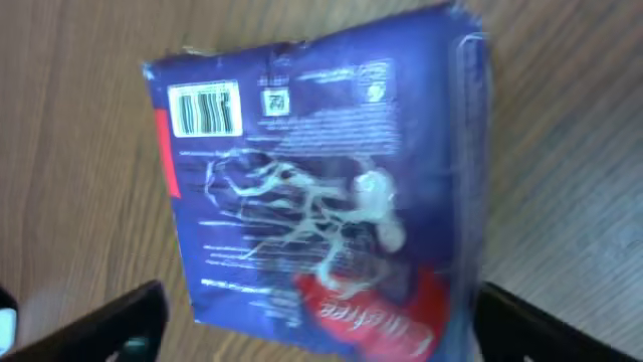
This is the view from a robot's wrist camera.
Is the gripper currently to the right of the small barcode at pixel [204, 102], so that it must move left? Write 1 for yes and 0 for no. 1
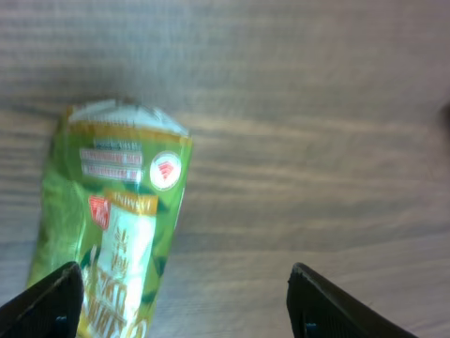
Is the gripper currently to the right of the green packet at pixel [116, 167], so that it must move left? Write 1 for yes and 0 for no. 1
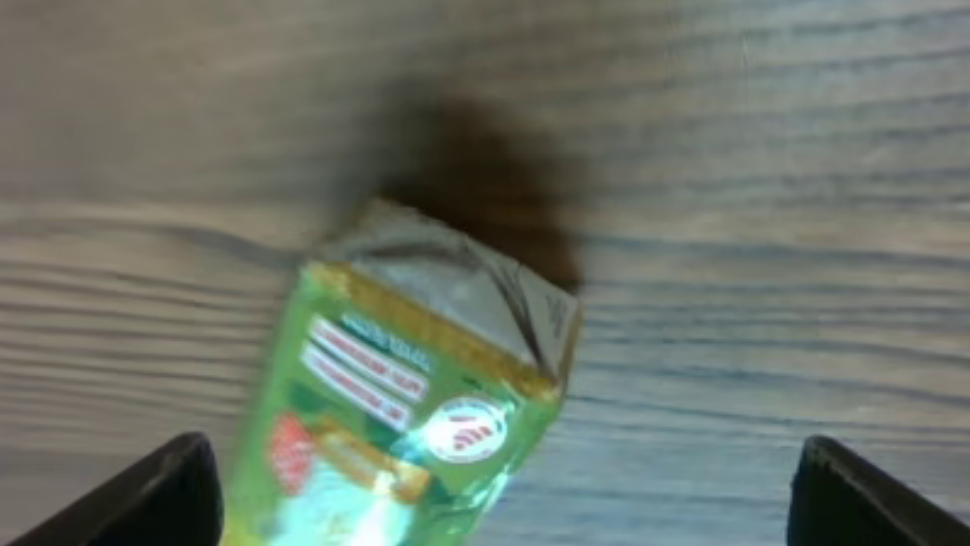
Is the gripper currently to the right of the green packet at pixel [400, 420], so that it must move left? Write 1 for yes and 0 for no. 1
